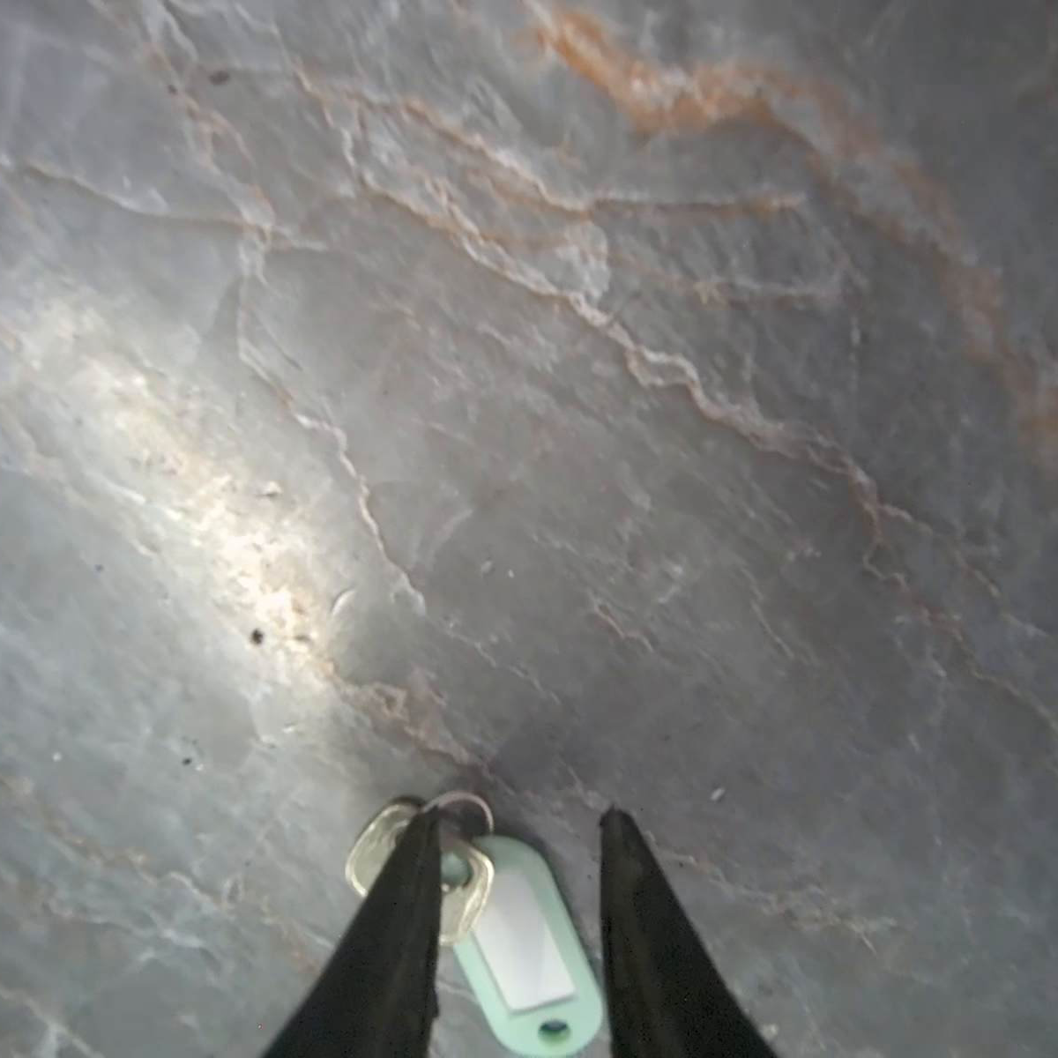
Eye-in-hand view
What's the depth to the pale white tag? In cm, please. Roughly is fine. Leave out the unit. 11
narrower than 2.6 cm, the pale white tag? Yep
